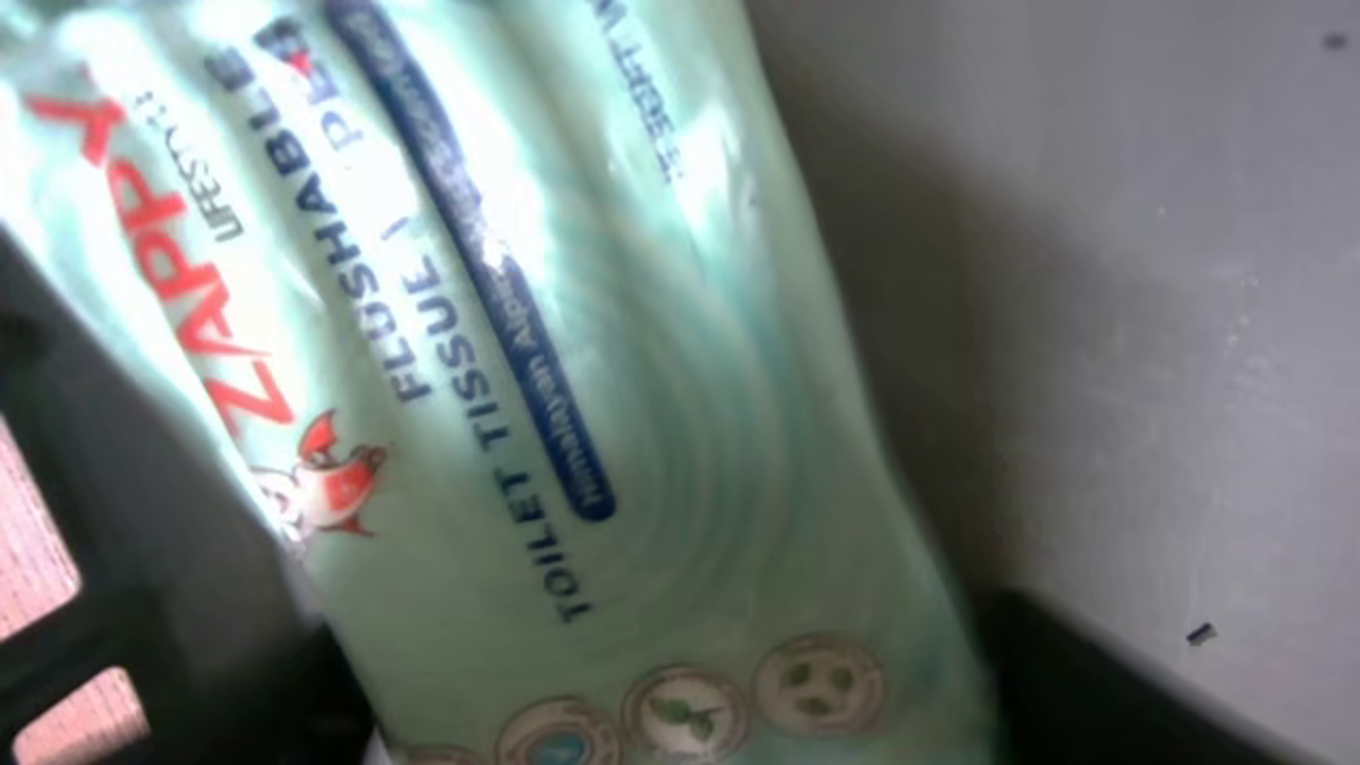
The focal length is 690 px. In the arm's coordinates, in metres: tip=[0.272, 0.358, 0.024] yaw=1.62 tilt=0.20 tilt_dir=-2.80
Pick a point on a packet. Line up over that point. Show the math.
Packet: pixel (413, 226)
Spot straight below the gripper: (675, 629)
Offset right in the image ≈ -0.021 m
Offset up in the image ≈ 0.055 m
Image right, in the arm's axes = (cos(yaw), sin(yaw)) = (cos(1.62), sin(1.62)) = (-0.049, 0.999)
Image up, in the arm's axes = (-sin(yaw), cos(yaw)) = (-0.999, -0.049)
Move = offset right × image right + offset up × image up = -0.021 × (-0.049, 0.999) + 0.055 × (-0.999, -0.049) = (-0.054, -0.024) m
Goal = tip + move = (0.272, 0.358) + (-0.054, -0.024) = (0.218, 0.334) m
Length of the move = √((-0.054)² + (-0.024)²) = 0.059 m
Lined up already (within 0.02 m)? 0.059 ≥ 0.02, so no
